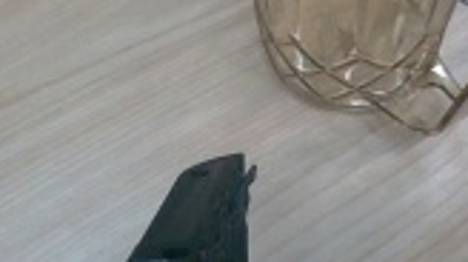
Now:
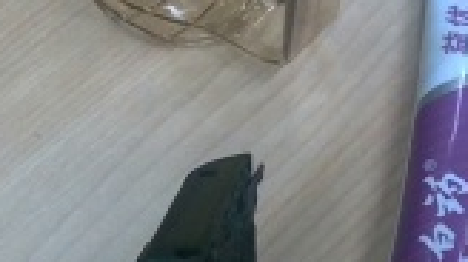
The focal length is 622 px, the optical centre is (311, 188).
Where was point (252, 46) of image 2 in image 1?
[403, 116]
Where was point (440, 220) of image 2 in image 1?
out of view
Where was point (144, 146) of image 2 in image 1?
[293, 188]
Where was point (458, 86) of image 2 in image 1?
out of view
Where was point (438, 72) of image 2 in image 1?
out of view
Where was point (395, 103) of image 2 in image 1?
out of view
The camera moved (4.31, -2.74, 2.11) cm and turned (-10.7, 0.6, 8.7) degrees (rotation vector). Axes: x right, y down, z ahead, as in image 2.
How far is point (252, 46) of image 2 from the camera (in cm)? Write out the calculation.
Same point in image 1: (403, 116)
Lens distortion: small
Corrected for the turn = (403, 116) rotated by (10.7, -0.6, -8.7) degrees = (379, -19)
Disparity in x = 379 − 252 = 127 px
Pixels from centre = 379 − 311 = 68 px
Depth = (focal length × move right − pixels from centre × move ahead) / disparity = (622 × 4.31 − 68 × 2.11) / 127 = (2680.82 − 143.48) / 127 = 2537.34 / 127 = 20.0 cm
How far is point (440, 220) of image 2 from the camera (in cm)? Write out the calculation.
Same point in image 1: out of view, so can't triangulate
Depth ≈ 17.0 cm
